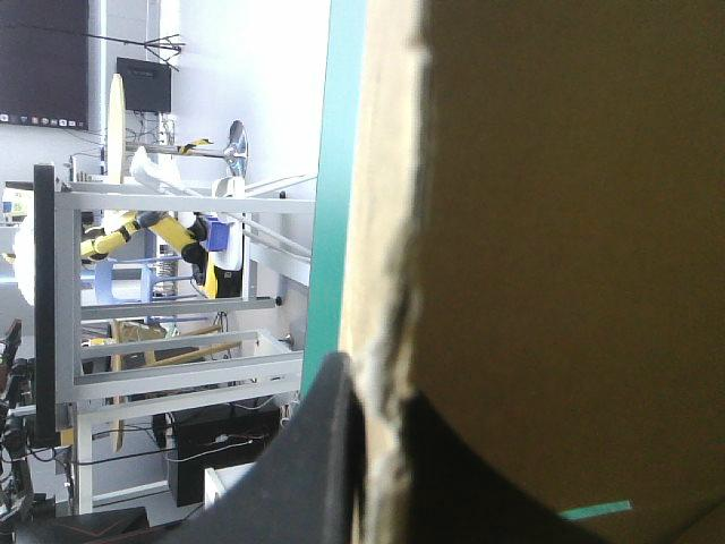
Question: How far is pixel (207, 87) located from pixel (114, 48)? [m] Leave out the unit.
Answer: 1.010

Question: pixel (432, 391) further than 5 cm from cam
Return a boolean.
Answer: true

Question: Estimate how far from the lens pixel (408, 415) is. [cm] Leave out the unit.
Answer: 8.8

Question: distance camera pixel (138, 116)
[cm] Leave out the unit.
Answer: 430.0

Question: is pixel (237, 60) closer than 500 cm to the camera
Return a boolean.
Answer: true

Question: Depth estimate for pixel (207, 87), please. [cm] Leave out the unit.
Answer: 371.5

